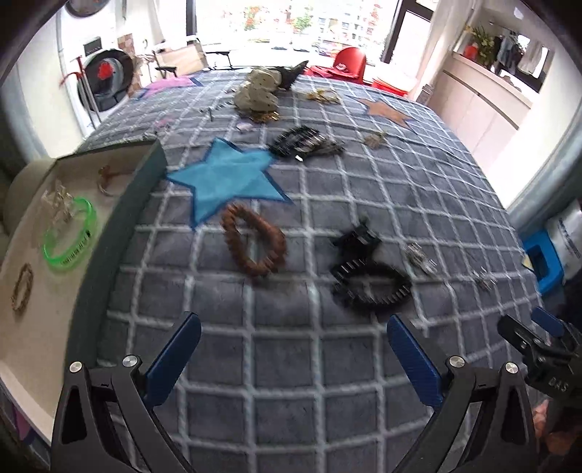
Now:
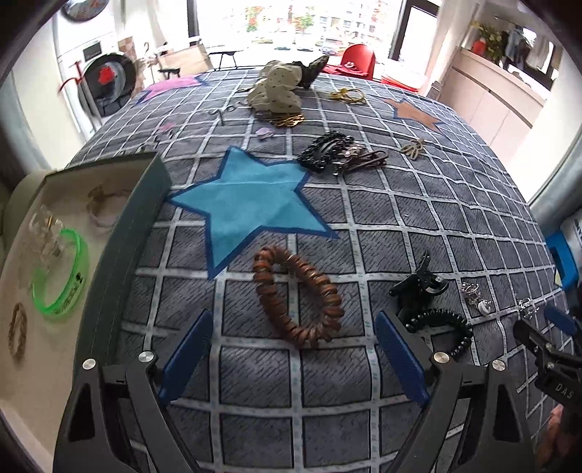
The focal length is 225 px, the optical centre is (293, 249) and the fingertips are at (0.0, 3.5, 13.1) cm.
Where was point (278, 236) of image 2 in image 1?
[246, 202]
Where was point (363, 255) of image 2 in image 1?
[312, 217]
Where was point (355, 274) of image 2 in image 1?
[302, 229]
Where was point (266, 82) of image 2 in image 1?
[249, 85]
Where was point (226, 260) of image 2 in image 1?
[204, 218]
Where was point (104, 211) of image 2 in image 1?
[111, 186]
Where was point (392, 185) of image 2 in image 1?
[346, 167]
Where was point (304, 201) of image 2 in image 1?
[268, 178]
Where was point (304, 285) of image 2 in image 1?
[261, 235]
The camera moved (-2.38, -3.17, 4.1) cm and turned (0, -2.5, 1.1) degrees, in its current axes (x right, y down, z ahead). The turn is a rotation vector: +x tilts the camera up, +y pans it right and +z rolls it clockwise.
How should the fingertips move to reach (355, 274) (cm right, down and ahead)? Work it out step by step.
Match in image 1: (302, 229)
Lens distortion: small
Without the rotation = (302, 229) rotated by (0, 2.5, -1.1) degrees = (311, 229)
Shift in y = 229 - 274 = -45 px
Pixels from centre = 229 - 249 = -20 px
Depth = (focal length * move down - pixels from centre * move ahead) / shift = (225 * (-3.17) - (-20) * 4.1) / (-45) = (-713.25 - (-82)) / (-45) = -631.25 / (-45) = 14.0 cm
Right of the camera = (x - centre x) * depth / focal length = (355 - 293) * 14.0 / 225 = 3.9 cm
Down from the camera = (y - centre y) * depth / focal length = (274 - 249) * 14.0 / 225 = 1.6 cm
From the fingertips = (right, down, depth) - fingertips = (3.9, 1.6, 14.0) - (0.0, 3.5, 13.1) = (3.9, -1.9, 0.9) cm
If I closed now, would that point be between the fingertips? maybe
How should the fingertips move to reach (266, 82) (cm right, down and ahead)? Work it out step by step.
Match in image 1: (249, 85)
Lens distortion: too large to triangulate
Estimated depth: about 21.2 cm
Right of the camera: about -3.2 cm
Down from the camera: about -19.7 cm
From the fingertips = (right, down, depth) - fingertips = (-3.2, -19.7, 21.2) - (0.0, 3.5, 13.1) = (-3.2, -23.2, 8.1) cm
If I closed now, would that point be between the fingertips? no
